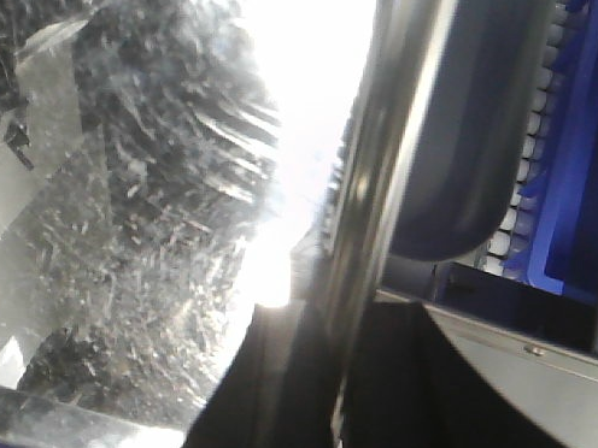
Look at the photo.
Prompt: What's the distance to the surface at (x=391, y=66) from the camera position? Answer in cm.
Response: Roughly 20.9cm.

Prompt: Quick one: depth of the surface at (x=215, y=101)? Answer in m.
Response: 0.240m.

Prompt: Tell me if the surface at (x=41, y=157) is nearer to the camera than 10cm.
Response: No.

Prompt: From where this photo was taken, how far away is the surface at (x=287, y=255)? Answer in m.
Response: Around 0.254m.

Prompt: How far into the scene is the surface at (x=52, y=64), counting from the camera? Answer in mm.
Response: About 243mm from the camera.

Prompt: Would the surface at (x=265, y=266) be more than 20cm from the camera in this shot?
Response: Yes.

